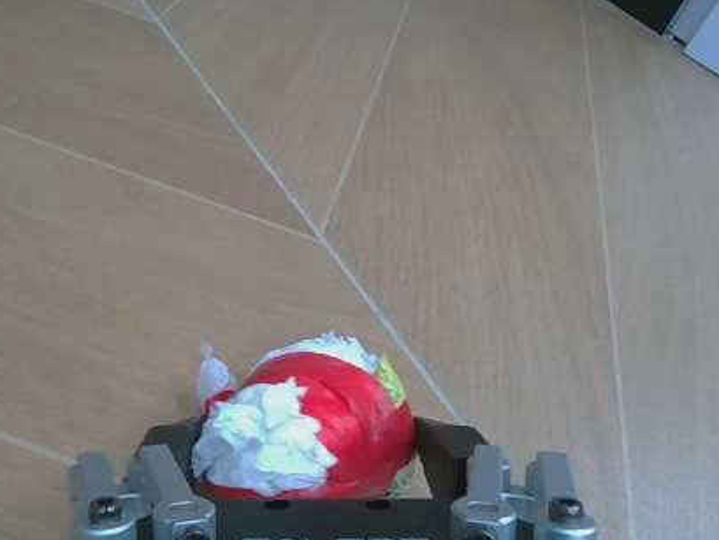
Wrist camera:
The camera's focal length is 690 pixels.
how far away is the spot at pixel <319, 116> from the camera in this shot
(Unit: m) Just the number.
0.39
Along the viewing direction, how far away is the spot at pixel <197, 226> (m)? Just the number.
0.30
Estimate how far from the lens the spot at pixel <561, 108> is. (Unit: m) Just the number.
0.47
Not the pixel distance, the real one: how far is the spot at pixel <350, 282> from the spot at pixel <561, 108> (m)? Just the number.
0.25
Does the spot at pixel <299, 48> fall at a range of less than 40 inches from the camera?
Yes.
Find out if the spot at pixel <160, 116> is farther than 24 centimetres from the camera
Yes.
